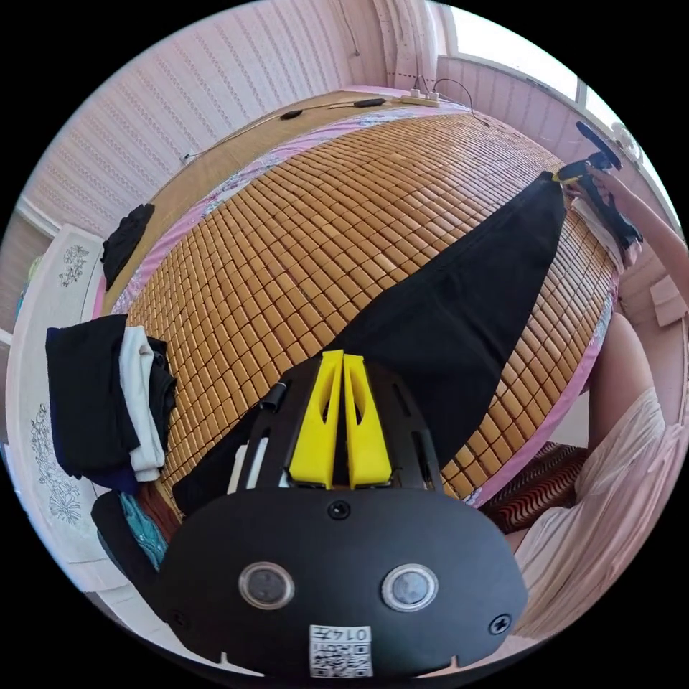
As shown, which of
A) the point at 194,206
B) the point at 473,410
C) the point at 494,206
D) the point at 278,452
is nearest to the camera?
the point at 278,452

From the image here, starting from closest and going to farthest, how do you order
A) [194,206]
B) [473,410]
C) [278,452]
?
[278,452] < [473,410] < [194,206]

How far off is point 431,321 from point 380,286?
93mm

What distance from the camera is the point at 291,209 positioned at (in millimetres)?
359

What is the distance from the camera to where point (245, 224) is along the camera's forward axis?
37.7cm

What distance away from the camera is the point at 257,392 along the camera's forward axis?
11.08 inches

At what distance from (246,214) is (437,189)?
0.436 m

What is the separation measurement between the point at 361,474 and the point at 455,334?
0.785 feet

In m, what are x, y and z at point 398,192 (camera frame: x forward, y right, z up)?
(0.326, 0.107, 0.319)

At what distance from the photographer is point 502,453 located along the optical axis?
204 millimetres

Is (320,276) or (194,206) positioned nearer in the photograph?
(320,276)

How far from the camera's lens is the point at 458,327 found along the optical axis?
0.808 feet

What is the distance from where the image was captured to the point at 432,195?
12.33 inches

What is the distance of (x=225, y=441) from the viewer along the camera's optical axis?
260mm

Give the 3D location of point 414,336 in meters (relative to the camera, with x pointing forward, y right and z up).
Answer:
(0.252, 0.089, 0.018)

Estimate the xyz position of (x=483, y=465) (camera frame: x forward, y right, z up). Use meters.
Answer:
(0.207, 0.183, -0.151)

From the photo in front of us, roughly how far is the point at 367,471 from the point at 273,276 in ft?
1.115

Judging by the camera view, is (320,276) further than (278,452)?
Yes

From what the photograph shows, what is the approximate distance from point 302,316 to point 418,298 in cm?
17.0

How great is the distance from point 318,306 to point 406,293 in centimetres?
13.0

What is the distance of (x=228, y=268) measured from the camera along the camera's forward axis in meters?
0.349

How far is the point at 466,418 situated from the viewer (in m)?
0.220

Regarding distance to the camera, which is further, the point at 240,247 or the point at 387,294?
the point at 240,247
